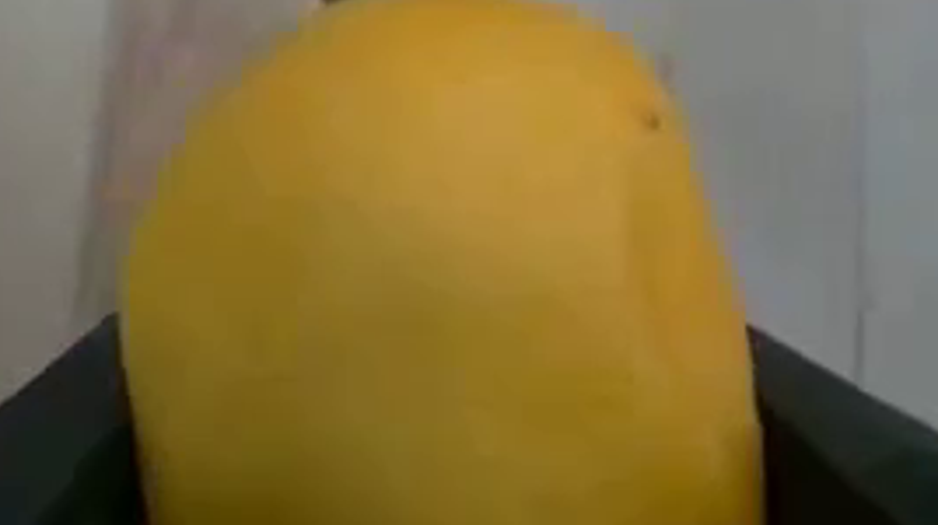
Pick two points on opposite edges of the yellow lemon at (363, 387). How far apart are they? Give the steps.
Actual size ≈ 4.4 cm
Edge pixels: (132, 393), (752, 378)
Size in the image = √((752 − 132)² + (393 − 378)²) = 620 px
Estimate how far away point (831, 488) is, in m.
0.074
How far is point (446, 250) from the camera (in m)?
0.074
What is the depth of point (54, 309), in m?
0.125
